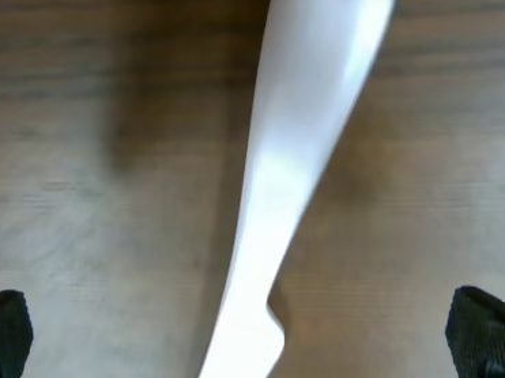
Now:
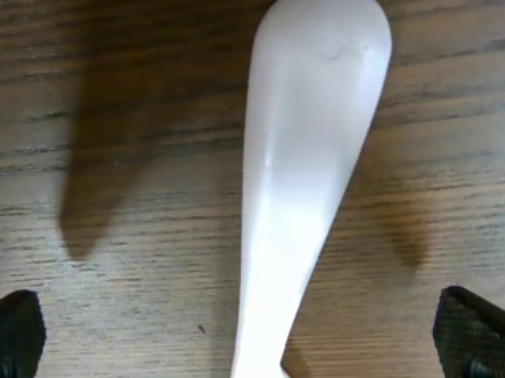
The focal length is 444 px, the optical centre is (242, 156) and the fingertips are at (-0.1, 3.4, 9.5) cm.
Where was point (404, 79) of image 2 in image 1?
[404, 32]
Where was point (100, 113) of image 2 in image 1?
[126, 43]
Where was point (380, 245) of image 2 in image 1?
[367, 190]
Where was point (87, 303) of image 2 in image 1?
[89, 232]
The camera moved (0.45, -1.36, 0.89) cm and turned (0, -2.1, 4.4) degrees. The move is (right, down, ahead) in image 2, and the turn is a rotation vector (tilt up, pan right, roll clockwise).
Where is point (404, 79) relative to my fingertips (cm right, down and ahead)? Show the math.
In image 1: (404, 32)
Lens distortion: small
With the camera's turn undone = (404, 32) rotated by (0, 2.1, -4.4) degrees = (412, 17)
Shift in y = 17 − 79 = -62 px
Pixels from centre = 17 − 156 = -139 px
Depth = (focal length × move down − pixels from centre × move ahead) / shift = (444 × (-1.36) − (-139) × 0.89) / (-62) = (-603.84 − (-123.71)) / (-62) = -480.13 / (-62) = 7.7 cm
Right of the camera = (x − centre x) × depth / focal length = (404 − 242) × 7.7 / 444 = 2.8 cm
Down from the camera = (y − centre y) × depth / focal length = (79 − 156) × 7.7 / 444 = -1.3 cm
From the fingertips = (right, down, depth) − fingertips = (2.8, -1.3, 7.7) − (-0.1, 3.4, 9.5) = (2.9, -4.7, -1.8) cm
If I closed now, would that point be between the fingertips? no
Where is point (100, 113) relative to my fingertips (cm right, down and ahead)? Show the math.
In image 1: (126, 43)
Lens distortion: small
With the camera's turn undone = (126, 43) rotated by (0, 2.1, -4.4) degrees = (135, 53)
Shift in y = 53 − 113 = -60 px
Pixels from centre = 53 − 156 = -103 px
Depth = (focal length × move down − pixels from centre × move ahead) / shift = (444 × (-1.36) − (-103) × 0.89) / (-60) = (-603.84 − (-91.67)) / (-60) = -512.17 / (-60) = 8.5 cm
Right of the camera = (x − centre x) × depth / focal length = (100 − 242) × 8.5 / 444 = -2.7 cm
Down from the camera = (y − centre y) × depth / focal length = (113 − 156) × 8.5 / 444 = -0.8 cm
From the fingertips = (right, down, depth) − fingertips = (-2.7, -0.8, 8.5) − (-0.1, 3.4, 9.5) = (-2.6, -4.2, -1.0) cm
If I closed now, would that point be between the fingertips? no
